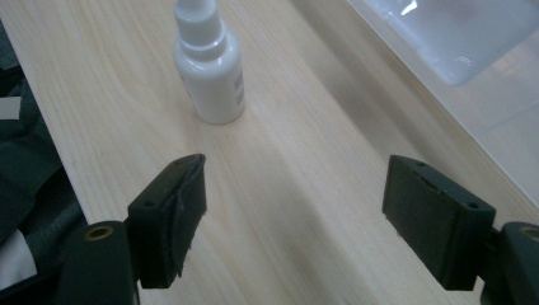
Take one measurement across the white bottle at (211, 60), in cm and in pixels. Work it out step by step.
True size ~ 2.7 cm
Endpoints: (177, 64), (239, 58)
Size in the image = sqrt((239 - 177)**2 + (64 - 58)**2) = 62 px
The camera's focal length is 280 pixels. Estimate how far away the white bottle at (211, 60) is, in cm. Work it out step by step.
Distance from the camera = focal length * true size / size in the image = 280 * 2.7 / 62 = 12.2 cm
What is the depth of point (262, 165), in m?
0.16
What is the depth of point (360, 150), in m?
0.17
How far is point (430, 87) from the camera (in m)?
0.18
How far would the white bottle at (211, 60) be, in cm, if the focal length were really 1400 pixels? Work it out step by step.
Distance from the camera = focal length * true size / size in the image = 1400 * 2.7 / 62 = 61.0 cm
